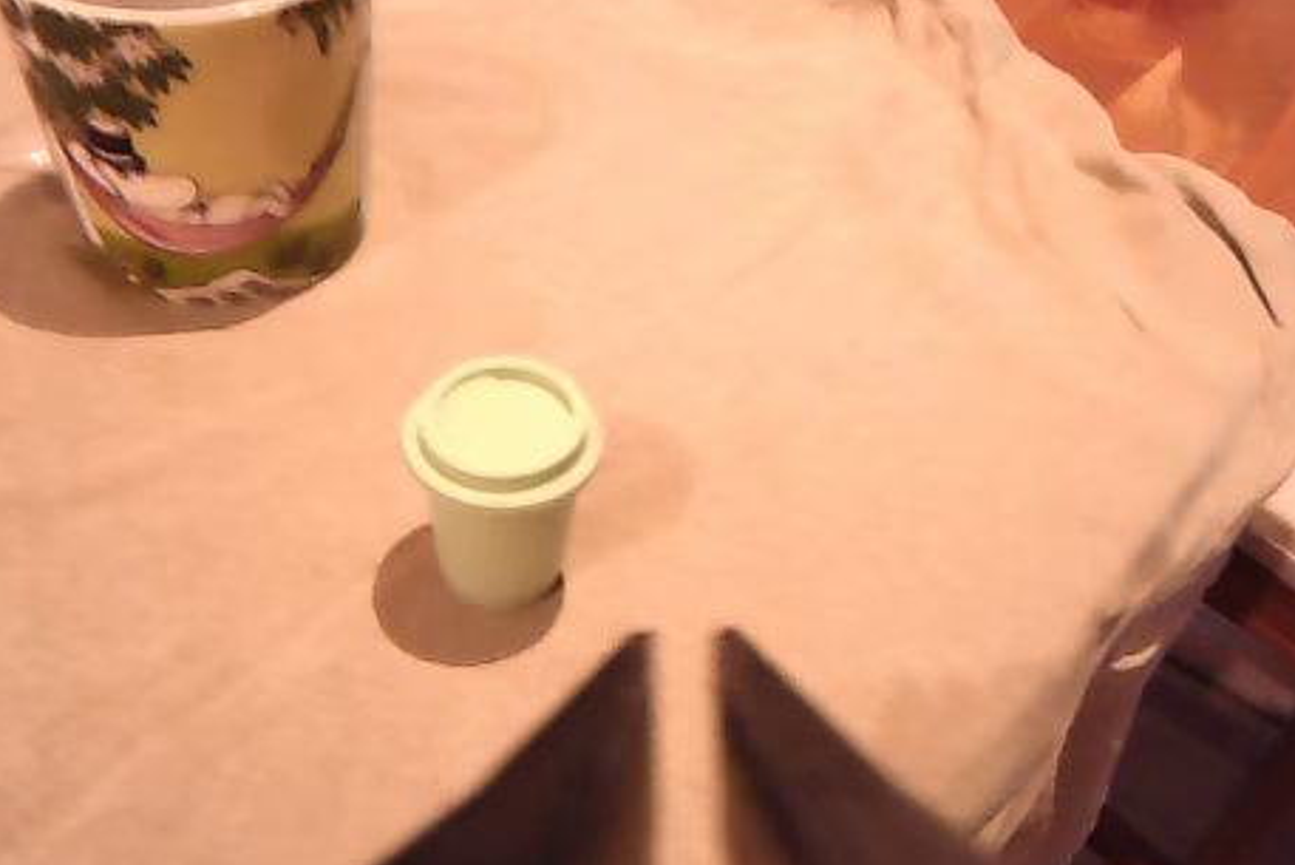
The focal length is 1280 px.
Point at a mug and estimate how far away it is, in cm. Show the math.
Position in the image: (199, 66)
Edges: (21, 77), (366, 77)
Span in pixels = 366 - 21 = 345 px
Physical span ≈ 7.2 cm
Distance = focal length * physical span / span in pixels = 1280 * 7.2 / 345 = 26.7 cm
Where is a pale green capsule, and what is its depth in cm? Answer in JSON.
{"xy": [500, 475], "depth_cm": 22.1}
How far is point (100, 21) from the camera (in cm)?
25.3
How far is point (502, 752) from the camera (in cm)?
22.7
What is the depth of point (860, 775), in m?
0.095
